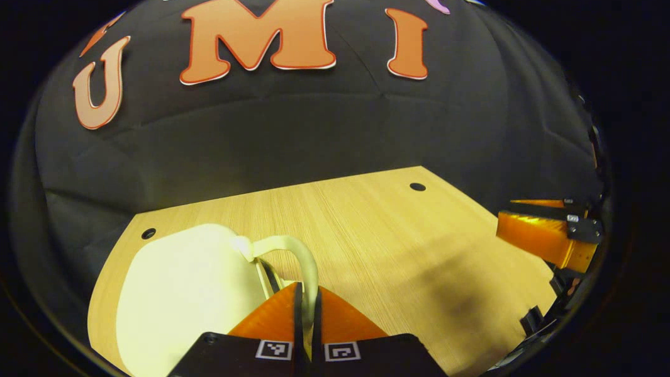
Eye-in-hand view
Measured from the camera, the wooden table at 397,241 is 17.5 inches away.
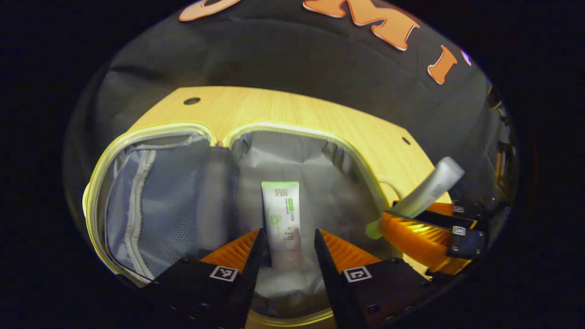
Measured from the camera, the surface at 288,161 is 11.0 inches away.
